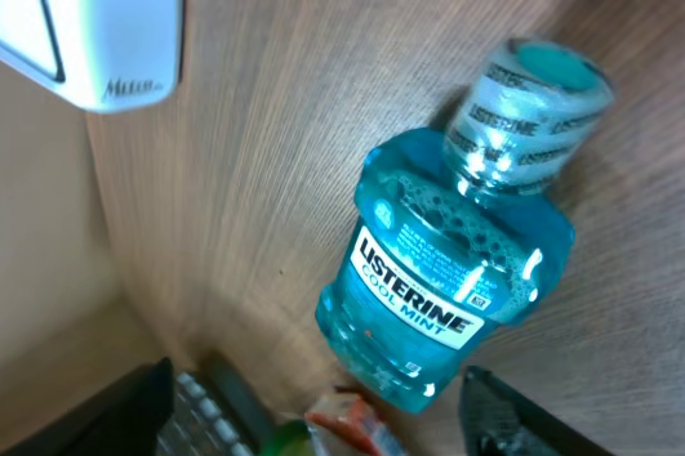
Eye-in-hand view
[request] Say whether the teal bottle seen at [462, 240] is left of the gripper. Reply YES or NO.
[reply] NO
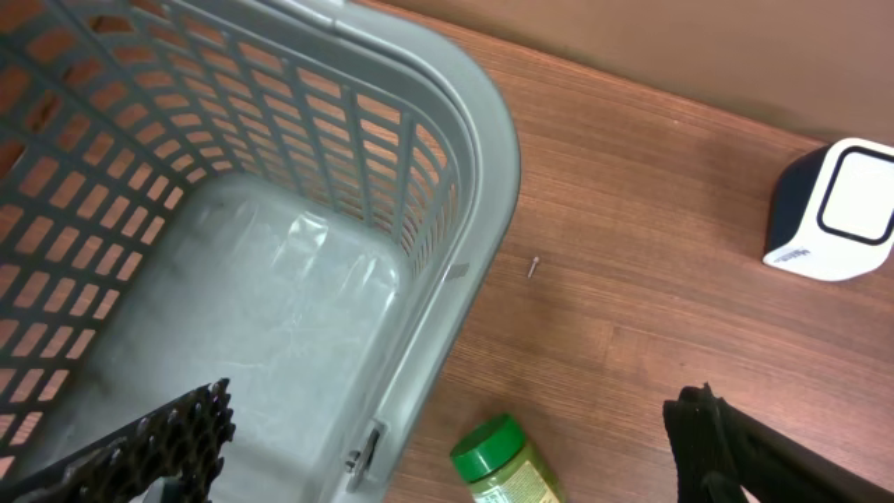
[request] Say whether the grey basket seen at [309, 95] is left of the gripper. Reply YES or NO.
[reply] YES
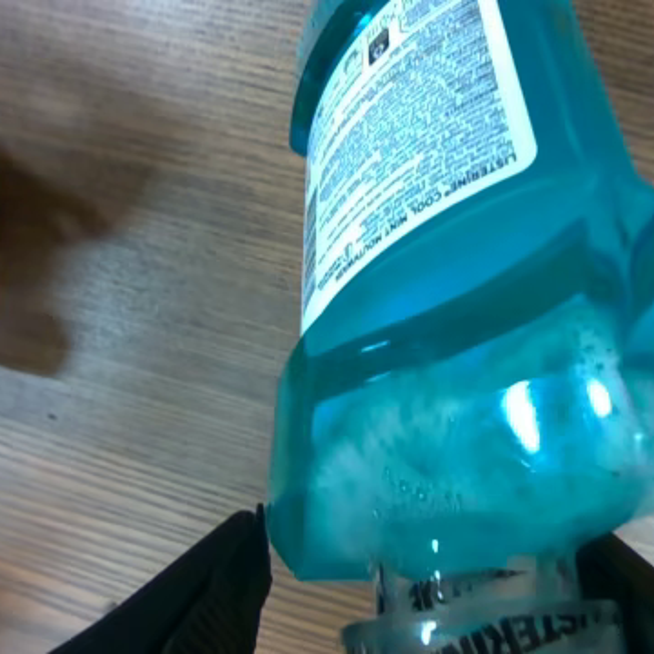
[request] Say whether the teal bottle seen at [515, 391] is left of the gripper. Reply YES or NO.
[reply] NO
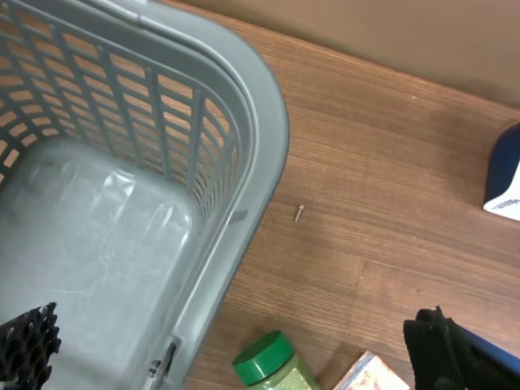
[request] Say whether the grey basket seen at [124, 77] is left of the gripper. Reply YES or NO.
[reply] YES
